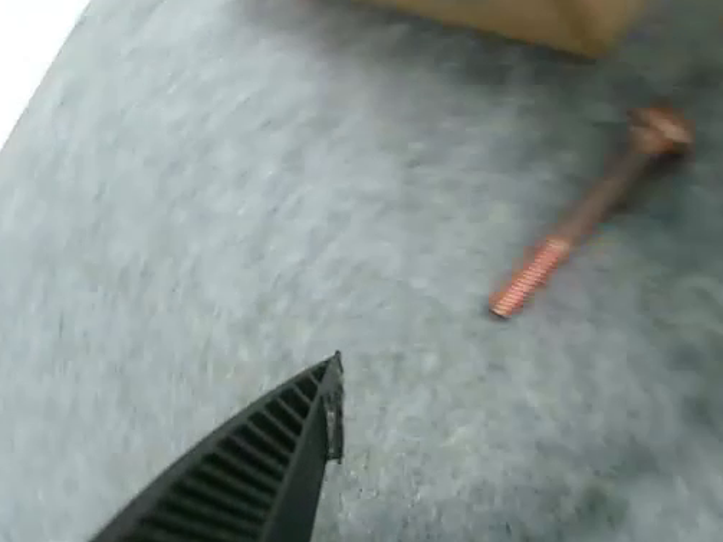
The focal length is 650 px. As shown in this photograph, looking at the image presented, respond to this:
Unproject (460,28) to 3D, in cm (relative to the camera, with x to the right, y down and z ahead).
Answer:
(3.7, -9.1, 24.2)

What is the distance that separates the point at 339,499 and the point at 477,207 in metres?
0.114

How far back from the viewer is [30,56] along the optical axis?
0.417 metres

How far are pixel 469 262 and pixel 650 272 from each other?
0.058 meters

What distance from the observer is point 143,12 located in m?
0.379

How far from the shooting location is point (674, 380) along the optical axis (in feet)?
0.574

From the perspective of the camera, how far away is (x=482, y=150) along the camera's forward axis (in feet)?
0.741

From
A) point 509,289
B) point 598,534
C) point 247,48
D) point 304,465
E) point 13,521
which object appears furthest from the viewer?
point 13,521

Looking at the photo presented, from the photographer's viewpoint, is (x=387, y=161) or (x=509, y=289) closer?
(x=509, y=289)

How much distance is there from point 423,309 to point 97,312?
0.200 meters

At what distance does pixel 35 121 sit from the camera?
16.87 inches

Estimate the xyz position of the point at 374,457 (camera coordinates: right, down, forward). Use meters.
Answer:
(0.005, 0.065, 0.226)

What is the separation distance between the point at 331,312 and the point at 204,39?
0.175 meters

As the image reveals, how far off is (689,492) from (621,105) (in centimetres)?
11.4

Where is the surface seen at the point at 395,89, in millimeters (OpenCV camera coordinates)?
(14, -71, 255)

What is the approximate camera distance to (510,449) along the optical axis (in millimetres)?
198

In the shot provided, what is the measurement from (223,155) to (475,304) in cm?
15.5

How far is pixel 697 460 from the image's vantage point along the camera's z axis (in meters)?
0.168

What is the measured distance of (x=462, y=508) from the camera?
203 mm

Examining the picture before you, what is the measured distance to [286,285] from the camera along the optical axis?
0.268 metres

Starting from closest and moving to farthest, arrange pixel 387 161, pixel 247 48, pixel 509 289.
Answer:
pixel 509 289 < pixel 387 161 < pixel 247 48

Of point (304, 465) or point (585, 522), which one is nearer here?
point (304, 465)

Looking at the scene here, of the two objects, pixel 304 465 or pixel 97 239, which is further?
pixel 97 239
